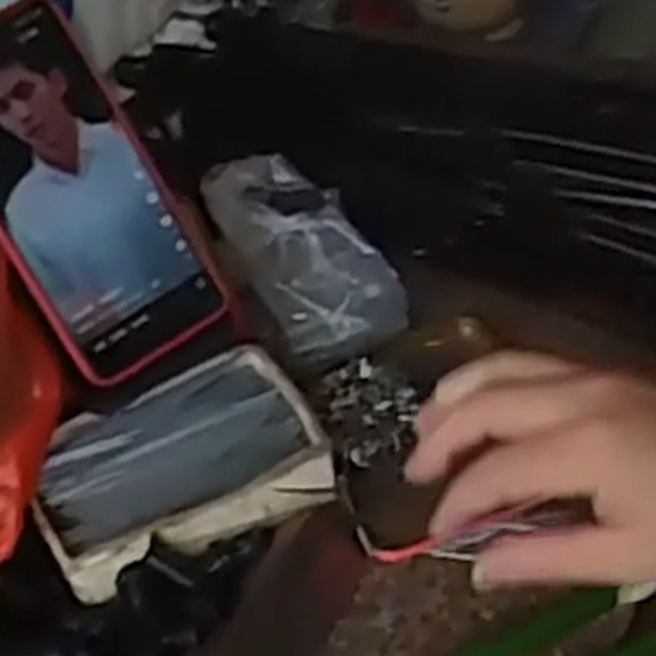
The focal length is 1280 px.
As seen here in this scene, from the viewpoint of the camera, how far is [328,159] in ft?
2.319

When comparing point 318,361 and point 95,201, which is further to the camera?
point 318,361

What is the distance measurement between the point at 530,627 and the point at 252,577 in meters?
0.115

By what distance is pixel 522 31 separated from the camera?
962 millimetres

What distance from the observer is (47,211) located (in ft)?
1.825

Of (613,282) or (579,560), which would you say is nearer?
(579,560)

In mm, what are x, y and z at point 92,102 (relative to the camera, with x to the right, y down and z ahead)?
(-105, -100, 574)

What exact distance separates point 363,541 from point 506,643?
0.080m

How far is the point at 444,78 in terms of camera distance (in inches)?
27.99

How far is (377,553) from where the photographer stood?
1.793 feet

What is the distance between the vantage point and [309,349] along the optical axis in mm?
626

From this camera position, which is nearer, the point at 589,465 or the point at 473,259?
the point at 589,465

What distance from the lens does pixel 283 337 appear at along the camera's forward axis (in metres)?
0.608

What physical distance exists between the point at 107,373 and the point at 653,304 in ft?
0.867

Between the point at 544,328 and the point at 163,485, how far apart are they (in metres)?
0.206

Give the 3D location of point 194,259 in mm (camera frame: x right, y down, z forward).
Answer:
(-61, -31, 589)

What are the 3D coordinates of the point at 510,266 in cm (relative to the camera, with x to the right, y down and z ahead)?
(9.1, -3.0, 65.6)

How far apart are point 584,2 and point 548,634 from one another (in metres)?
0.621

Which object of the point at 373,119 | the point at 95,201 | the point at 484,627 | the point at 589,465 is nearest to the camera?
the point at 589,465

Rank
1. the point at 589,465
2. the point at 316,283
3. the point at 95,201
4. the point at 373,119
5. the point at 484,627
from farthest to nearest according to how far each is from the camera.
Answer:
the point at 373,119, the point at 316,283, the point at 95,201, the point at 484,627, the point at 589,465

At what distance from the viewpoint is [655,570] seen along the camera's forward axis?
43.6cm

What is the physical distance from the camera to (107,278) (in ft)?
1.862
